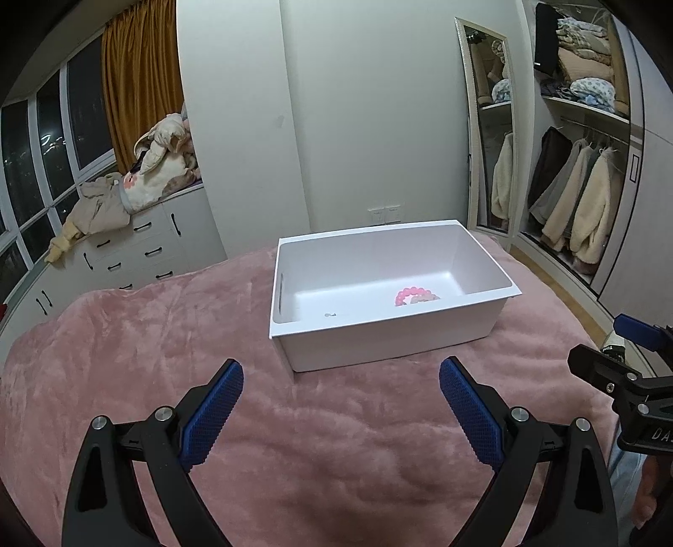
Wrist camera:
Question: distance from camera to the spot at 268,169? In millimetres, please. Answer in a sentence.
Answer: The depth of the spot at 268,169 is 857mm.

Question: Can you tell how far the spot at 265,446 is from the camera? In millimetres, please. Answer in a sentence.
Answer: In this image, the depth of the spot at 265,446 is roughly 238mm.

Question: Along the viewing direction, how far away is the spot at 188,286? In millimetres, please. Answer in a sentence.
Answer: Along the camera's viewing axis, the spot at 188,286 is 480mm out.

